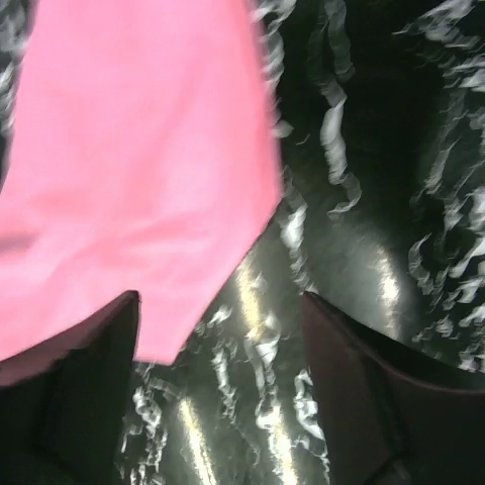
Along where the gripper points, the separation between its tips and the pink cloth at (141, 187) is 6.2 in.
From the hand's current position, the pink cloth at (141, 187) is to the left.
